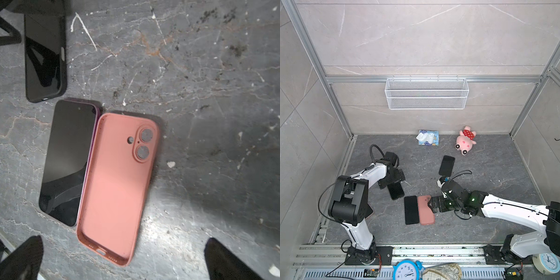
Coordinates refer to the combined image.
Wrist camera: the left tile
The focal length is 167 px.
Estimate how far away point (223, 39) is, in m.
0.16
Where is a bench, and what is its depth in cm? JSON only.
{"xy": [230, 103], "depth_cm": 15.2}
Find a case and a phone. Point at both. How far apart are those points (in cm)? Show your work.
Case: at (116, 181), depth ~ 19.2 cm
Phone: at (67, 159), depth ~ 21.8 cm
Offset in the image plane ~ 6.8 cm
Depth offset = 21.8 - 19.2 = 2.6 cm
Straight-line distance = sqrt(offset in the image plane**2 + depth offset**2) = sqrt(6.8**2 + 2.6**2) = 7.3 cm
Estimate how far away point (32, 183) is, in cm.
25.3
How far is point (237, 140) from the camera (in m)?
0.15
